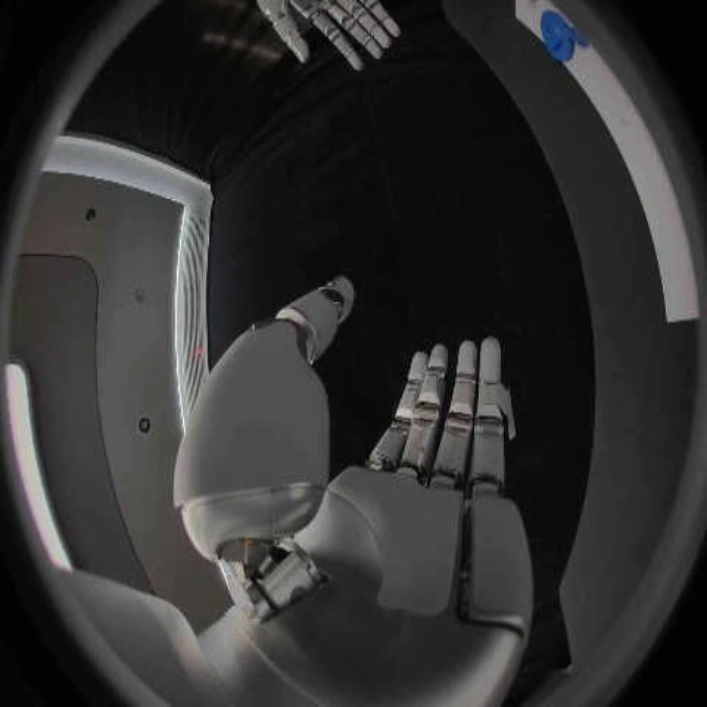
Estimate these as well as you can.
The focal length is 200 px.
**Question:** Is pixel (x=287, y=287) more distant from the camera than 100 cm?
A. Yes
B. No
**Answer:** B

**Question:** Is pixel (x=414, y=282) more distant from the camera than 100 cm?
A. No
B. Yes
**Answer:** A

**Question:** Is pixel (x=470, y=323) more distant from the camera than 20 cm?
A. Yes
B. No
**Answer:** A

**Question:** Is pixel (x=373, y=212) more distant from the camera than 80 cm?
A. No
B. Yes
**Answer:** A

